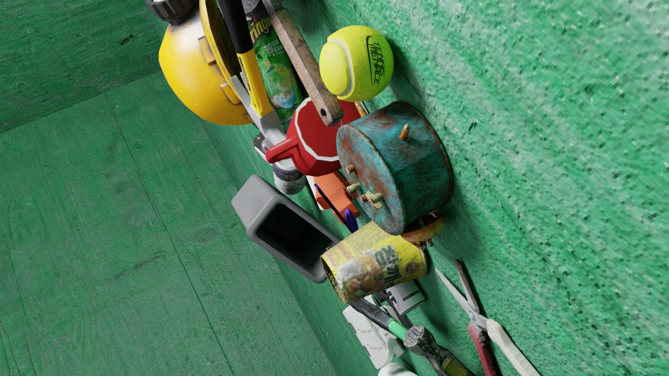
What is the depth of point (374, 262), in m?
0.55
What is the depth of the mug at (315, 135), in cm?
56.6
